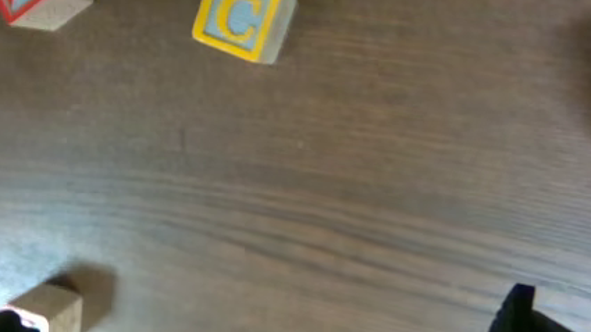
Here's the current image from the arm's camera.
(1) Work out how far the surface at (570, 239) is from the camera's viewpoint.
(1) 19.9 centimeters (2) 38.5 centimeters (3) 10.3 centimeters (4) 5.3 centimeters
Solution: 1
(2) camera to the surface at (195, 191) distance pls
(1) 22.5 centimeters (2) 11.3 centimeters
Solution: 1
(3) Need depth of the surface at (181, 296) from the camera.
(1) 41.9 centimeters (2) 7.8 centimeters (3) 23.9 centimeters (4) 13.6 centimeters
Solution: 3
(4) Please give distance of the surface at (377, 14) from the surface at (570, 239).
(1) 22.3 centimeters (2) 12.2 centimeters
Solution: 2
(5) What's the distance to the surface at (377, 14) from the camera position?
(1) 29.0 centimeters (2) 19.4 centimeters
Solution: 2
